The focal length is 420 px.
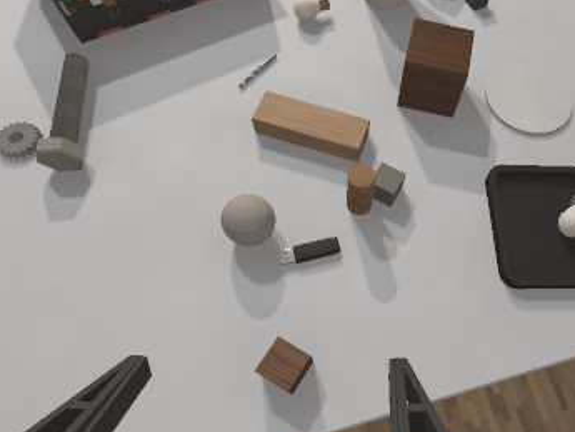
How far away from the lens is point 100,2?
472 millimetres

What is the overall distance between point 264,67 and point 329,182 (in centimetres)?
15.2

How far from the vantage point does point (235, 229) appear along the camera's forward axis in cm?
34.1

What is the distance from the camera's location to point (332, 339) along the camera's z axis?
327mm

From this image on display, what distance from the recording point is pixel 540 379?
90.9 centimetres

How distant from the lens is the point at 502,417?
88.6cm

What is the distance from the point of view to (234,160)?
1.357 feet

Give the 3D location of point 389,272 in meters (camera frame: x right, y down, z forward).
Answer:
(0.087, 0.049, 0.346)

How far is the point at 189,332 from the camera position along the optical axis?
345 mm

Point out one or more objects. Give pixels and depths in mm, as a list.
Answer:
- tray [537,231]: 342 mm
- ball [247,219]: 338 mm
- plug [310,251]: 355 mm
- cylinder [360,189]: 332 mm
- bulb [574,219]: 318 mm
- block [310,125]: 397 mm

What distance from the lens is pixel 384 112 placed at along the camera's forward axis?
16.66 inches

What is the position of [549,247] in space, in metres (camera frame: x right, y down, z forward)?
(0.234, 0.027, 0.334)
